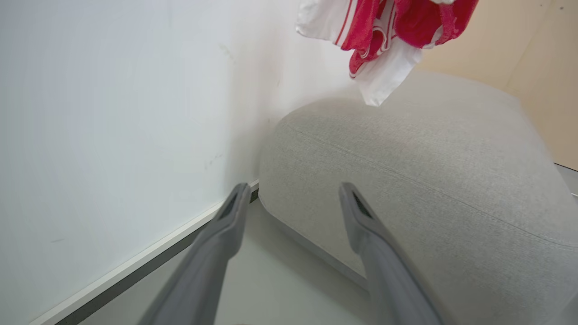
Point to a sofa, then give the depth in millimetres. <429, 189>, 329 millimetres
